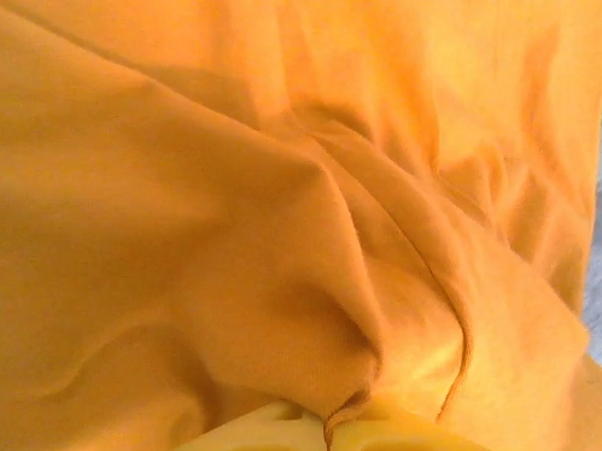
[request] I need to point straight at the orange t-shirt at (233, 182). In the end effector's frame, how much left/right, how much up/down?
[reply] Left 2.3 cm, up 3.3 cm.
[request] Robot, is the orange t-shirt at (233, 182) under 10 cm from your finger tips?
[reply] Yes.
